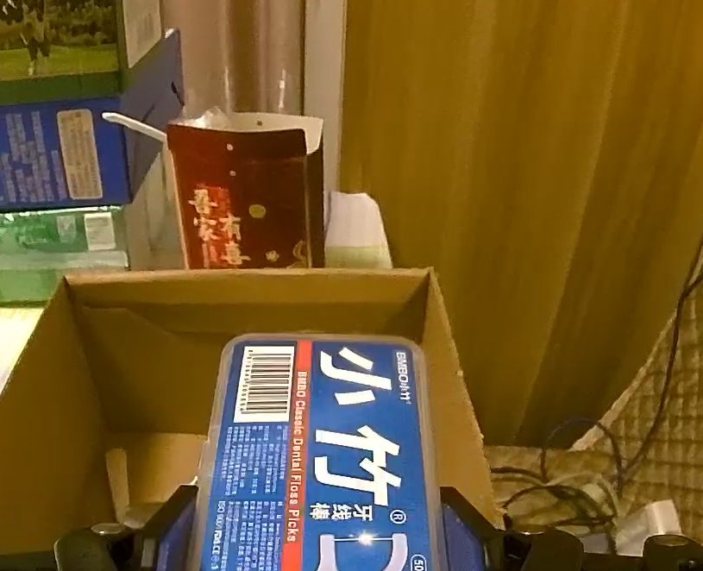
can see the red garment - nope
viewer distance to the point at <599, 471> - 29 in
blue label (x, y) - <323, 492>
